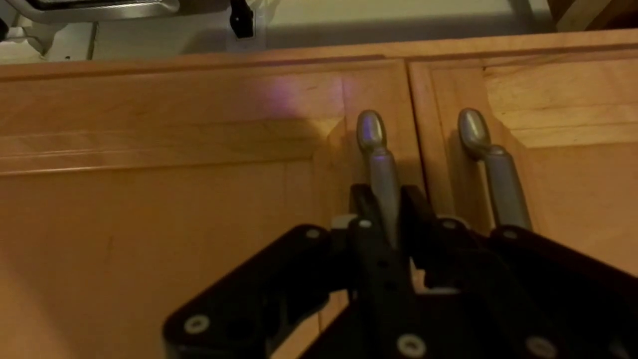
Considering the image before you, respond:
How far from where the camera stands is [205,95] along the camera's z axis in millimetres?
202

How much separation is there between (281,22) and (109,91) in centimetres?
49.0

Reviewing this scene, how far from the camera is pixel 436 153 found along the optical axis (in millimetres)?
190

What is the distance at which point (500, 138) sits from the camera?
193 millimetres

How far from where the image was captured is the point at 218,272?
18.0 cm

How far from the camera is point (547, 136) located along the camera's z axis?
0.194 metres

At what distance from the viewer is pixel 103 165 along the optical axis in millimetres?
197

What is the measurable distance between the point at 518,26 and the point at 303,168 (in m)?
0.601

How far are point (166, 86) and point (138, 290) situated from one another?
0.110 metres

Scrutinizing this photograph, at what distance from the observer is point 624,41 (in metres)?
0.235

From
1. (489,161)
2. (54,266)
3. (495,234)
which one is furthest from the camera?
(54,266)

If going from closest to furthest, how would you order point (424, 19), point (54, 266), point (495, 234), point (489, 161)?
point (495, 234) < point (489, 161) < point (54, 266) < point (424, 19)

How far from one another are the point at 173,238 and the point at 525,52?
0.239 meters

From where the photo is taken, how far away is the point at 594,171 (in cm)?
19.0

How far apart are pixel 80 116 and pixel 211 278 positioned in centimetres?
11.6

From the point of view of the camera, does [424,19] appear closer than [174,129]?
No

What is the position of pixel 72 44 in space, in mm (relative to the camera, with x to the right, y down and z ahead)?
(-425, -232, 625)

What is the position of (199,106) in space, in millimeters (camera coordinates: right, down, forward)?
(-67, -40, 200)

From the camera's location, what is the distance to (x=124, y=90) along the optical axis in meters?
0.205

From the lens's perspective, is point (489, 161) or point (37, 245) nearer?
point (489, 161)

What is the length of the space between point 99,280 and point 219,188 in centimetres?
7.4

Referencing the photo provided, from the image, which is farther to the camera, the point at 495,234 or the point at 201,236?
the point at 201,236

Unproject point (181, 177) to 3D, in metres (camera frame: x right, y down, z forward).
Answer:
(-0.075, -0.001, 0.195)
